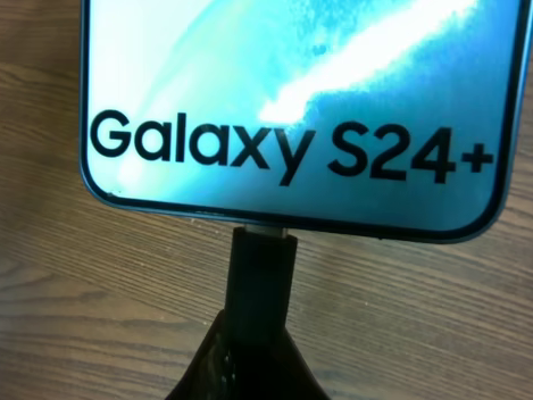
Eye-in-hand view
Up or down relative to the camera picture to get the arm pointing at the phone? up
